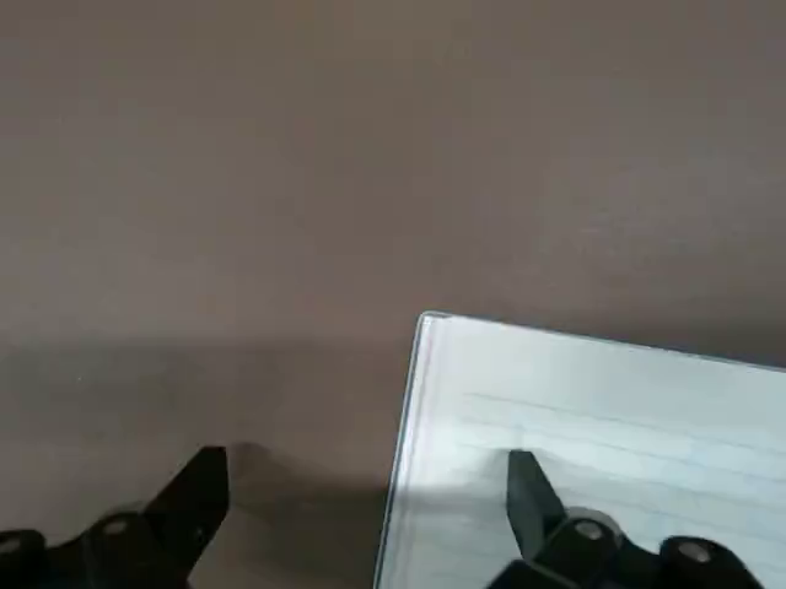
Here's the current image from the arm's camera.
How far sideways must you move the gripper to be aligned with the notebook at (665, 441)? 88 mm to the right
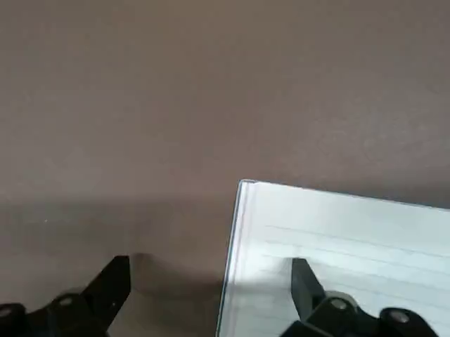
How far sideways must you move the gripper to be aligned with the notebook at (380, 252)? 88 mm to the right
